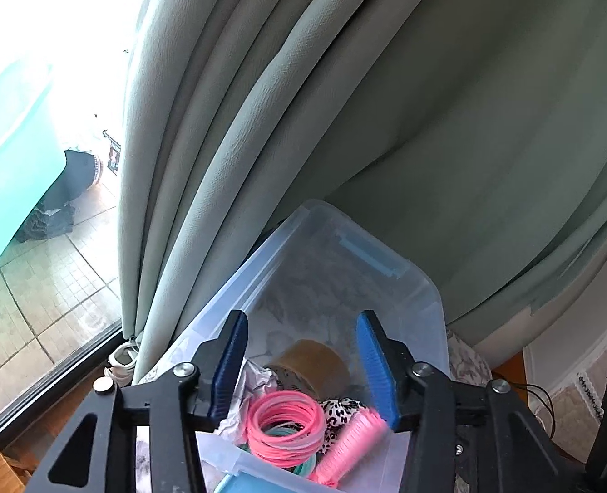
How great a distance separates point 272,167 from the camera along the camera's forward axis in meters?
0.231

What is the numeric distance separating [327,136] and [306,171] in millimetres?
72

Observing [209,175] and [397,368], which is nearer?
[397,368]

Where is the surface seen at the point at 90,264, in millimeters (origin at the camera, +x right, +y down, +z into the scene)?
(-818, 71, 842)

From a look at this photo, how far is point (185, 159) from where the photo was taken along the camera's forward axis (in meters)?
0.246

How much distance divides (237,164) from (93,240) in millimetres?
1077

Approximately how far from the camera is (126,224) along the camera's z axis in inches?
11.36

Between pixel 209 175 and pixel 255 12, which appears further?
pixel 209 175

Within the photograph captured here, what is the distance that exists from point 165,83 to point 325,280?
1.363 ft

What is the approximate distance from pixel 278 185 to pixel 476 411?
0.751 ft

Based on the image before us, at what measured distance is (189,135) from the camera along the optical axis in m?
0.228

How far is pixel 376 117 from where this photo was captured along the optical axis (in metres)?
0.399

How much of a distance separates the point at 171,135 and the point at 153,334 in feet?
0.951

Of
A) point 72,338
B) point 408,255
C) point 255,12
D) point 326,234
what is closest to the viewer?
point 255,12

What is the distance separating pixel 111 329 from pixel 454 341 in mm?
972

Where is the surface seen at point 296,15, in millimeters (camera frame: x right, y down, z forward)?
(-5, -179, 160)

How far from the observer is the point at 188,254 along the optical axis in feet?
0.862

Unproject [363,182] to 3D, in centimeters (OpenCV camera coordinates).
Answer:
(11.2, -11.9, 49.8)

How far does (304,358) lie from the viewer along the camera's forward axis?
27.3 centimetres

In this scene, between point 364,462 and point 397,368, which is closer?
point 397,368

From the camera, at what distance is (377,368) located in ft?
0.297

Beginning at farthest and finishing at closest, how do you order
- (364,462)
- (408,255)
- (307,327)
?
(408,255)
(307,327)
(364,462)

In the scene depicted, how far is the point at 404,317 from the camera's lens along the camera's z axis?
0.346 meters
